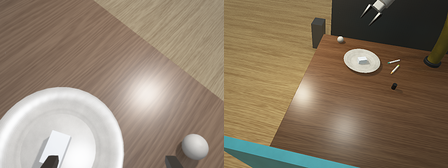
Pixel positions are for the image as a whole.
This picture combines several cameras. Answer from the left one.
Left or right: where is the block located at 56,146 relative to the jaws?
left
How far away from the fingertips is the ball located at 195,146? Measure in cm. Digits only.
22.5
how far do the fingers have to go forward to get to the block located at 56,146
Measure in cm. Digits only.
13.6
